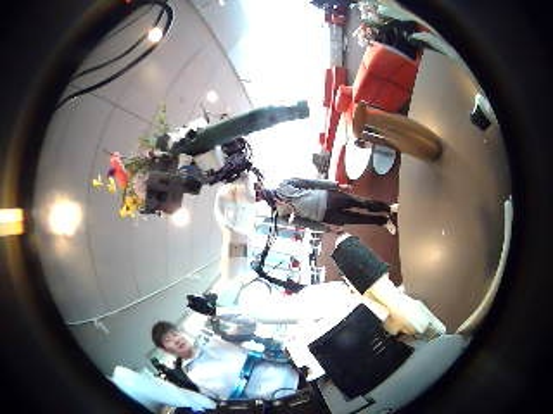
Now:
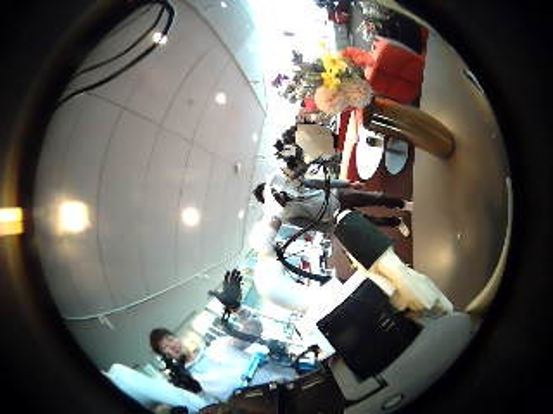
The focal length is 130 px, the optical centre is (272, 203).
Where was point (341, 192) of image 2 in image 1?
[330, 194]
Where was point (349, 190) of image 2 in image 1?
[339, 193]
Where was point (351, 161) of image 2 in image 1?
[340, 161]
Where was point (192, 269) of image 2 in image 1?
[183, 270]
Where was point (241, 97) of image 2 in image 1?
[231, 96]
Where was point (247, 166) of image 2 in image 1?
hidden
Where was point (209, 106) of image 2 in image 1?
[200, 104]
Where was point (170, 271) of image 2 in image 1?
[160, 272]
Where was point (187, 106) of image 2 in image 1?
[178, 104]
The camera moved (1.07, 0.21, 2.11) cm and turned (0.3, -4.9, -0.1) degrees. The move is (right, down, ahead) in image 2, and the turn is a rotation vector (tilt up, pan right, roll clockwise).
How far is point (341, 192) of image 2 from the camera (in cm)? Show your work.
Match in image 1: (330, 194)
Lens distortion: small
With the camera's turn undone = (330, 194) rotated by (-0.3, 4.9, 0.1) degrees = (344, 194)
Disparity in x = 344 - 341 = 3 px, too small to triangulate
Depth by eye ~ 111.4 cm
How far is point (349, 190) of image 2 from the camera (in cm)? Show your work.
Match in image 1: (339, 193)
Lens distortion: too large to triangulate
Depth by eye ~ 113.2 cm
